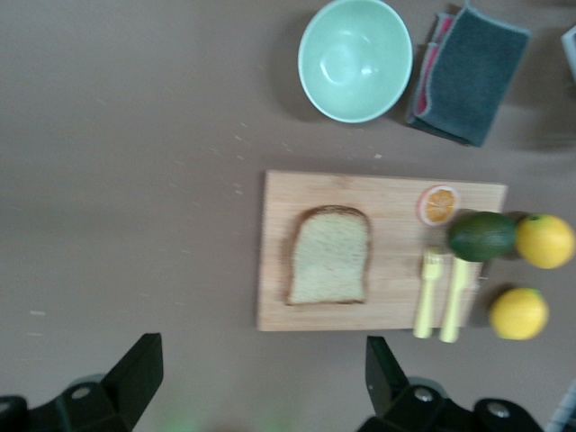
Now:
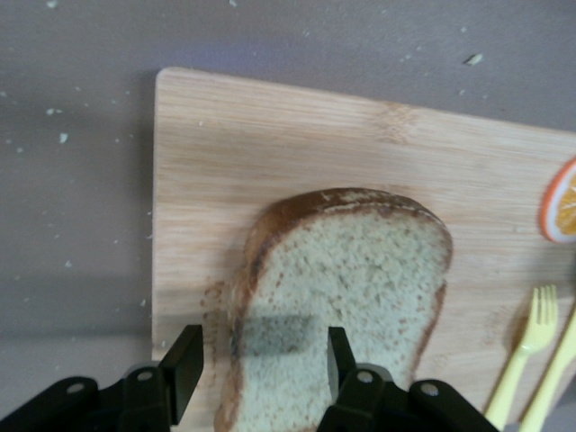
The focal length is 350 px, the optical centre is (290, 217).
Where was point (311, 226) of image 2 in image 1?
[314, 217]
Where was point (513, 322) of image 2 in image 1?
[419, 265]
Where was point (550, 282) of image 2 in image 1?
[434, 245]
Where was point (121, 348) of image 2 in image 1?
[249, 266]
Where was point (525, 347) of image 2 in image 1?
[425, 276]
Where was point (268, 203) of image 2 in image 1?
[301, 211]
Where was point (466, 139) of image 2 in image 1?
[374, 185]
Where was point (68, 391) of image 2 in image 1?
on the gripper
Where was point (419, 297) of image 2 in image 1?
[359, 245]
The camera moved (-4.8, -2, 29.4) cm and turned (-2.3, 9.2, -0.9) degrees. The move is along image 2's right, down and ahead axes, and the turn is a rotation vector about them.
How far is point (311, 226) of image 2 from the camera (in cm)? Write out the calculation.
In image 1: (314, 217)
Lens distortion: small
Without the rotation = (314, 217) rotated by (2.3, -9.2, 0.9) degrees = (258, 203)
Parallax in x = 258 − 311 = -53 px
Pixels from centre = 258 − 290 = -32 px
Depth = (focal length × move right − pixels from centre × move ahead) ÷ parallax = (350 × (-4.8) − (-32) × 29.4) ÷ (-53) = (-1680 − (-940.8)) ÷ (-53) = -739.2 ÷ (-53) = 13.9 cm
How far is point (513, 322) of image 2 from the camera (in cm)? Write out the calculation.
In image 1: (419, 265)
Lens distortion: small
Without the rotation = (419, 265) rotated by (2.3, -9.2, 0.9) degrees = (357, 250)
Parallax in x = 357 − 513 = -156 px
Pixels from centre = 357 − 290 = 67 px
Depth = (focal length × move right − pixels from centre × move ahead) ÷ parallax = (350 × (-4.8) − 67 × 29.4) ÷ (-156) = (-1680 − 1969.8) ÷ (-156) = -3649.8 ÷ (-156) = 23.4 cm
